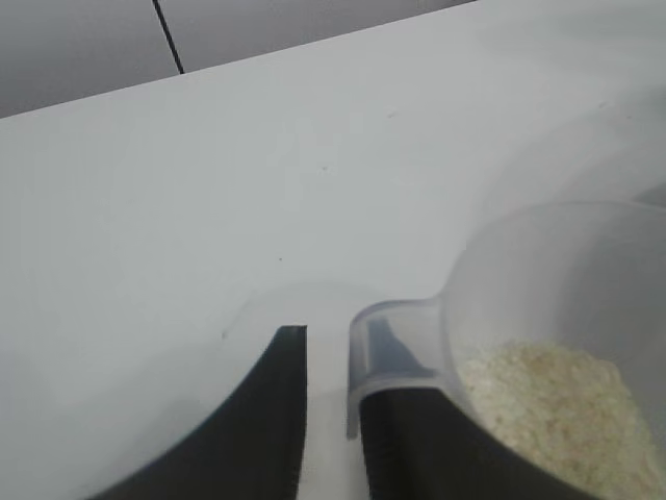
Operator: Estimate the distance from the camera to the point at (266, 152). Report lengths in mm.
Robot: 303 millimetres
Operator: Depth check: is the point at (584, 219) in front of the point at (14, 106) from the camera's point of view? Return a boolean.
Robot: true
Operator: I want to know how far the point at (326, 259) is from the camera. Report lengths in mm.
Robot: 235 millimetres
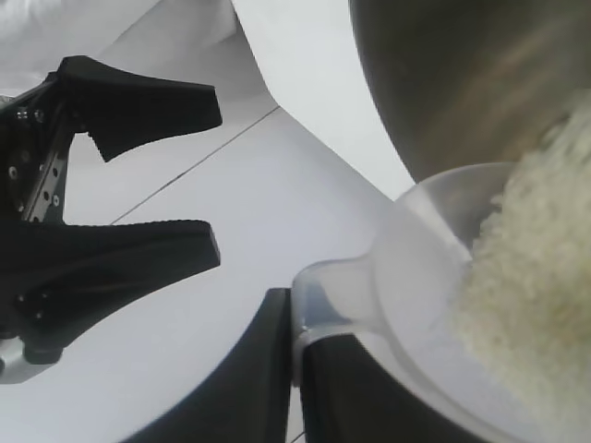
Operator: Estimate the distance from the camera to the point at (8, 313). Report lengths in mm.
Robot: 177 millimetres
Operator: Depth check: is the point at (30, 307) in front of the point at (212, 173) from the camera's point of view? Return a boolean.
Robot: true
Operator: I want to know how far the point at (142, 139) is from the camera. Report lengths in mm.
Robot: 274 millimetres
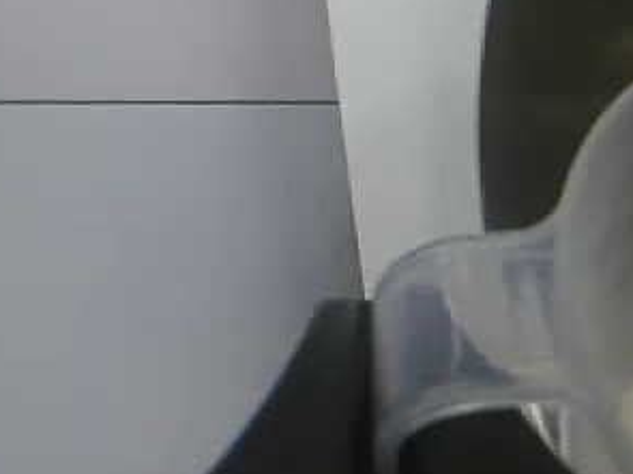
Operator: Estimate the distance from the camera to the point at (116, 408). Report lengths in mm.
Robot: 550 millimetres
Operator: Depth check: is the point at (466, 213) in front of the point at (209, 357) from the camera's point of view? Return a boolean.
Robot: true
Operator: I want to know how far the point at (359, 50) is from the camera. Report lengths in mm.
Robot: 501 millimetres
